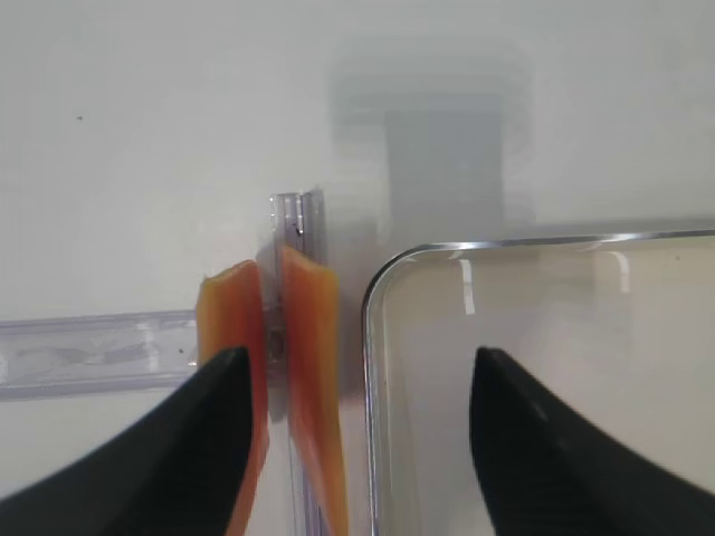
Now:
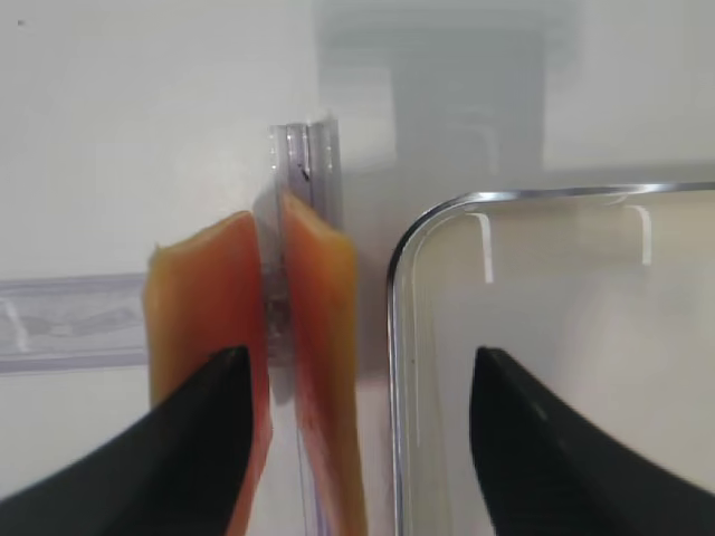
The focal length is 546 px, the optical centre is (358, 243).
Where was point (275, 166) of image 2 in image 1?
[274, 226]
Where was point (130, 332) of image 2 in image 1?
[151, 360]
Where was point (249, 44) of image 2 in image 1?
[256, 133]
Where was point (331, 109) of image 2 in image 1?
[319, 183]
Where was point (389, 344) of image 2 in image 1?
[365, 369]
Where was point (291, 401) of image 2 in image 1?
[284, 418]
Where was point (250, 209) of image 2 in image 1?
[254, 259]
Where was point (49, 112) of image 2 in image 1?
[97, 183]
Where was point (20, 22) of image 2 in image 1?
[79, 116]
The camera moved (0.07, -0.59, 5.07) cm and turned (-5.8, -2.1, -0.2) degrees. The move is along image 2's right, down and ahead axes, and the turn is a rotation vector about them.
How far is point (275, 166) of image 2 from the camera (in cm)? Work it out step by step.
Match in image 1: (274, 226)
Lens distortion: small
Without the rotation = (274, 226) rotated by (5.8, 2.1, 0.2) degrees = (294, 170)
Shift in x = 294 - 275 = 19 px
Pixels from centre = 294 - 358 = -64 px
Depth = (focal length * move right - pixels from centre * move ahead) / shift = (546 * 0.07 - (-64) * 5.07) / 19 = (38.22 - (-324.48)) / 19 = 362.7 / 19 = 19.1 cm
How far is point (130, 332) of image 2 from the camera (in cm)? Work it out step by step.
Match in image 1: (151, 360)
Lens distortion: small
Without the rotation = (151, 360) rotated by (5.8, 2.1, 0.2) degrees = (176, 301)
Shift in x = 176 - 130 = 46 px
Pixels from centre = 176 - 358 = -182 px
Depth = (focal length * move right - pixels from centre * move ahead) / shift = (546 * 0.07 - (-182) * 5.07) / 46 = (38.22 - (-922.74)) / 46 = 960.96 / 46 = 20.9 cm
